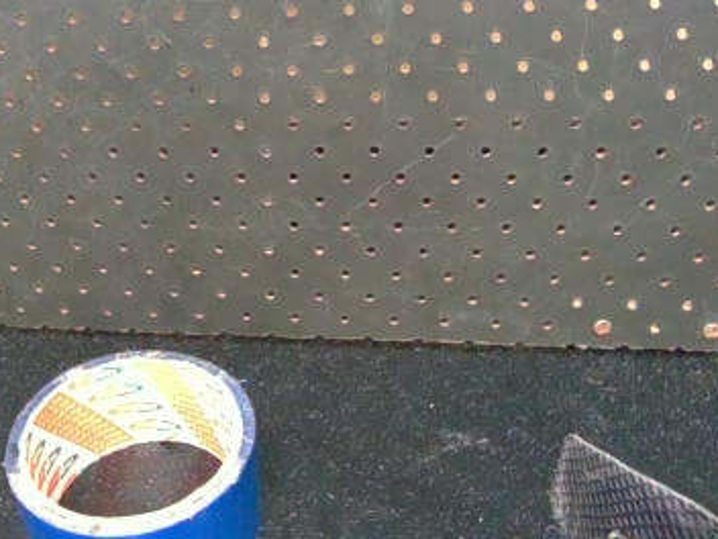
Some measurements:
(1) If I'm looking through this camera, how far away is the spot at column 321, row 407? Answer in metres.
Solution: 0.325 m.
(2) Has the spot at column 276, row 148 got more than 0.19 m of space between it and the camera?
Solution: Yes.
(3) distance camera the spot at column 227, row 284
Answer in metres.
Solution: 0.355 m.
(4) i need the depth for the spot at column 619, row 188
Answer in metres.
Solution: 0.332 m.
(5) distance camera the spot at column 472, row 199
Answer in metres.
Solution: 0.334 m.
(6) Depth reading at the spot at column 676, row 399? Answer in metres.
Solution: 0.343 m.
